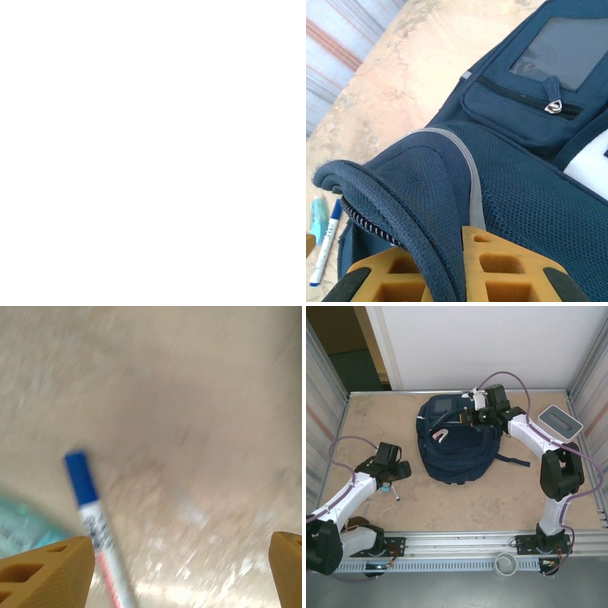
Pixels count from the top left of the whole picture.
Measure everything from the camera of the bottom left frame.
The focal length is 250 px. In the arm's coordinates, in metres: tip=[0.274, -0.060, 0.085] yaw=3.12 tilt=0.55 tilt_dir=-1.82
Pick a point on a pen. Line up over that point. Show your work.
Pen: at (92, 513)
Where the gripper would land: (167, 516)
Gap right in the picture ≈ -0.047 m
Gap up in the picture ≈ 0.005 m
Picture right, in the arm's axes = (cos(yaw), sin(yaw)) = (cos(3.12), sin(3.12)) = (-1.000, 0.022)
Picture up, in the arm's axes = (-sin(yaw), cos(yaw)) = (-0.022, -1.000)
Move = gap right × picture right + gap up × picture up = -0.047 × (-1.000, 0.022) + 0.005 × (-0.022, -1.000) = (0.047, -0.006) m
Goal = tip + move = (0.274, -0.060) + (0.047, -0.006) = (0.321, -0.066) m
Length of the move = √(0.047² + (-0.006)²) = 0.047 m
Already lined up (within 0.02 m)? 0.047 ≥ 0.02, so no
